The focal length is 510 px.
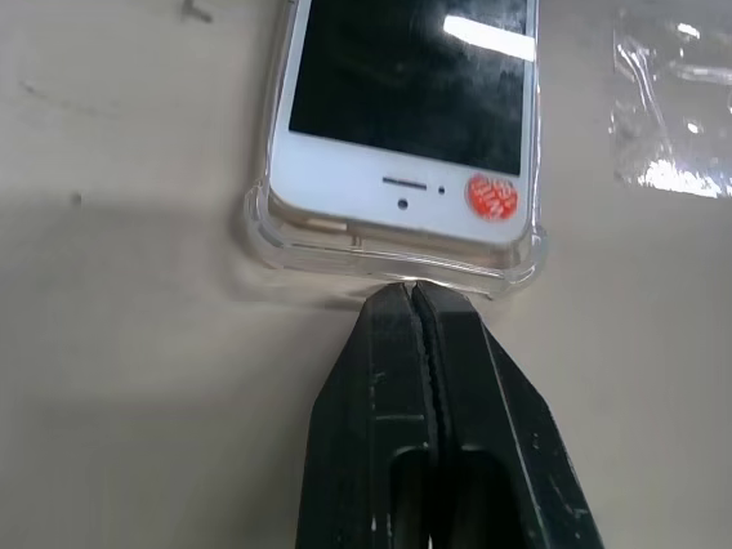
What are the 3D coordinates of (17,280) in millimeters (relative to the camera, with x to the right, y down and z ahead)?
(-62, 1, 89)

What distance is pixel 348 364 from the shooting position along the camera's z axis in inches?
2.82

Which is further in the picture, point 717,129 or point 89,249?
point 717,129

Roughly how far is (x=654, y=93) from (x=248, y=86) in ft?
0.340

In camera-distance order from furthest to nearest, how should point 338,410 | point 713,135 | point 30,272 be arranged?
point 713,135 > point 30,272 > point 338,410

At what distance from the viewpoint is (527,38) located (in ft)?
0.380

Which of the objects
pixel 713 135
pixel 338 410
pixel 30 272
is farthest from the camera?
pixel 713 135

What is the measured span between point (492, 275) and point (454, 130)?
3.1 centimetres

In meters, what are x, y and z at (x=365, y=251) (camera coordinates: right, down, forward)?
(0.000, -0.004, 0.100)

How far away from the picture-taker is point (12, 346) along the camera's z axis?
0.283ft

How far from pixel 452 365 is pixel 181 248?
5.7 centimetres

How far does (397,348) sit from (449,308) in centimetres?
1.5

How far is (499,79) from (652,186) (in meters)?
0.049

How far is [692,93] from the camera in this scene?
13.5 cm

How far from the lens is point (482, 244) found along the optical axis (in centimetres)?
10.2

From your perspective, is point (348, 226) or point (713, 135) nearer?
point (348, 226)

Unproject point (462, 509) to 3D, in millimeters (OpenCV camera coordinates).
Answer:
(12, 29, 61)

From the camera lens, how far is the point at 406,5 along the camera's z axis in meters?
0.110

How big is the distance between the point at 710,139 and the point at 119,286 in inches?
5.79

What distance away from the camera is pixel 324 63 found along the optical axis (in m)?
0.103

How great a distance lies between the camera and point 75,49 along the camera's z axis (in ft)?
0.330

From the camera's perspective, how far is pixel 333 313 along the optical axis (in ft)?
0.330
